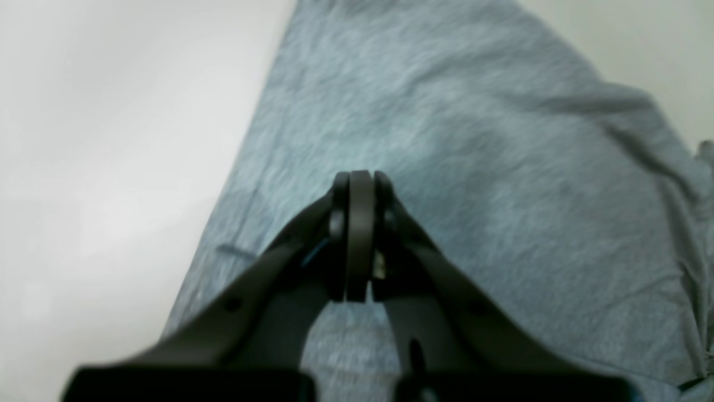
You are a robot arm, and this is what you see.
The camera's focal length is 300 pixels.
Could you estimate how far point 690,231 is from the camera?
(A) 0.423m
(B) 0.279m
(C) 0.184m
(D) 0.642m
(B) 0.279m
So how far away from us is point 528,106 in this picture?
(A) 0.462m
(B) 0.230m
(B) 0.230m
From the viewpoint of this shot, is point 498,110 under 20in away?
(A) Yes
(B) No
(A) Yes
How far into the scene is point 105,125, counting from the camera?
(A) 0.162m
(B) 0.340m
(A) 0.162m
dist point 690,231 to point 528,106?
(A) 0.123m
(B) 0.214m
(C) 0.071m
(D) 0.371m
(B) 0.214m
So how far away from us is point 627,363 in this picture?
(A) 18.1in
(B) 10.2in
(B) 10.2in
